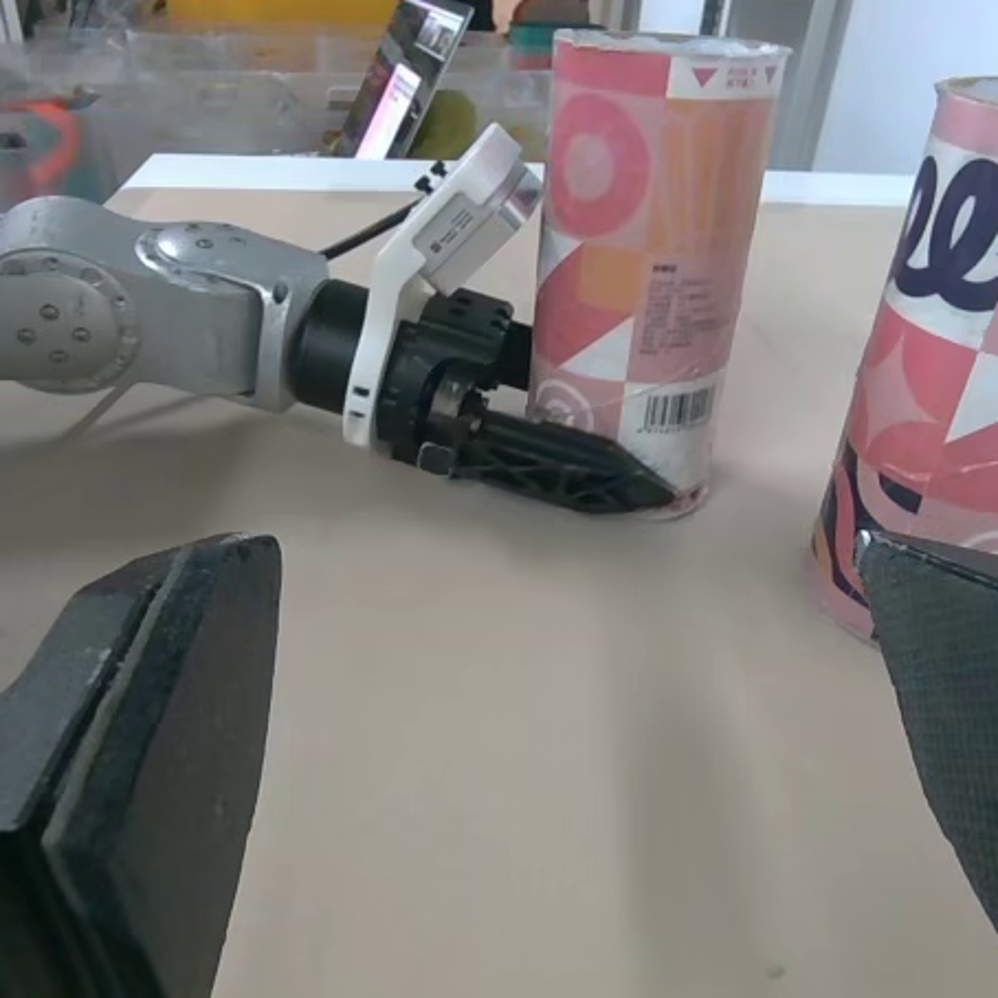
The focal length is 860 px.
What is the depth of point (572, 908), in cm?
18.1
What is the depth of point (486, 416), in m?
0.294
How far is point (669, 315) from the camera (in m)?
0.257
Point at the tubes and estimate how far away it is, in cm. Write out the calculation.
Pixel: (649, 238)
Edge pixels: (606, 435), (672, 39)
Apparent size = √((672 - 606)² + (435 - 39)²) = 401 px
Actual size ≈ 11.7 cm
Depth = focal length · actual size / apparent size = 860 · 11.7 / 401 = 25.1 cm
